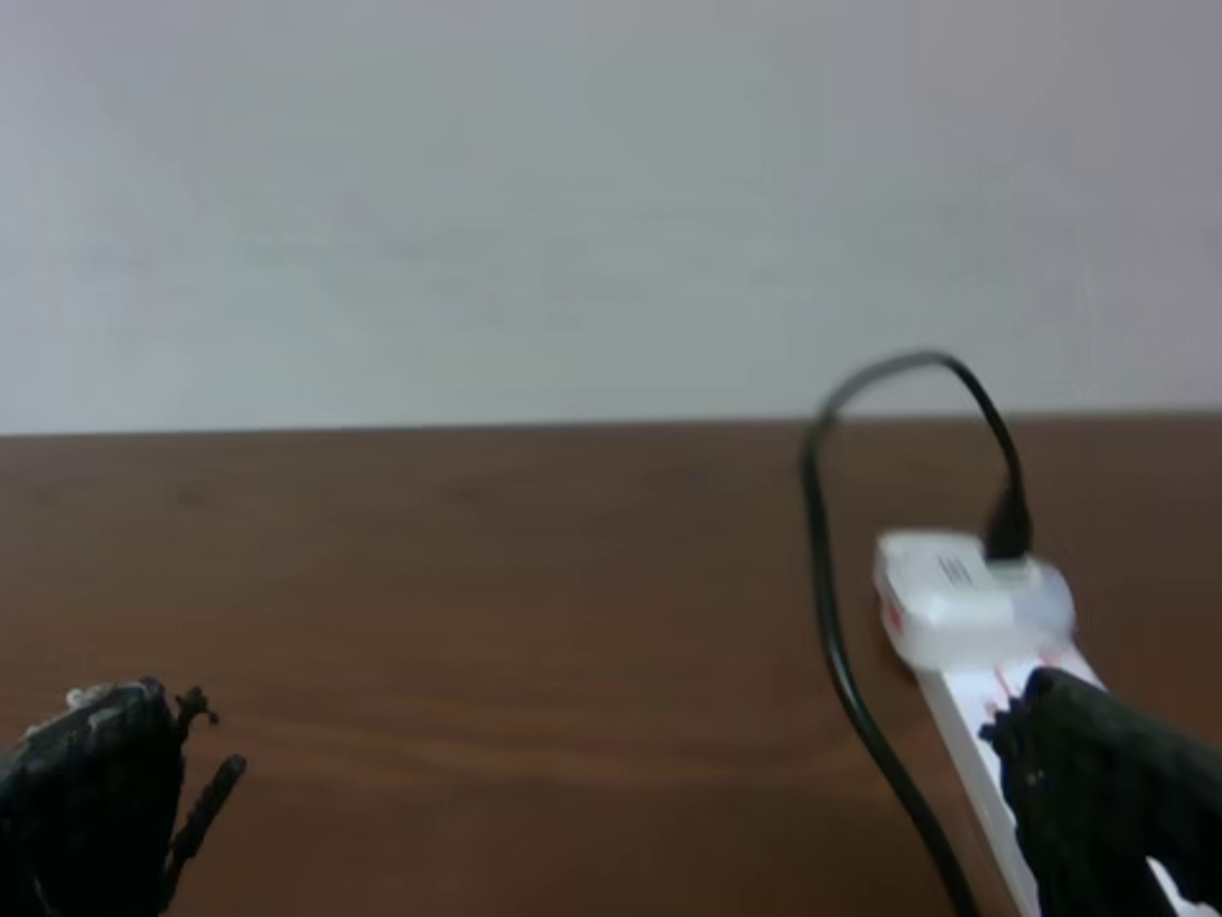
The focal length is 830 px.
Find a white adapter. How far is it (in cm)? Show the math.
Position in the image: (973, 612)
Edges: (975, 538), (975, 666)
Size in the image = 666 − 538 = 128 px
Actual size ≈ 5.4 cm
Depth = focal length × actual size ÷ size in the image = 830 × 5.4 ÷ 128 = 35.0 cm
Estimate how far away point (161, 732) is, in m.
0.086
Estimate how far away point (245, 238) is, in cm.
60.2
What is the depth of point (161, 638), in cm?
44.6
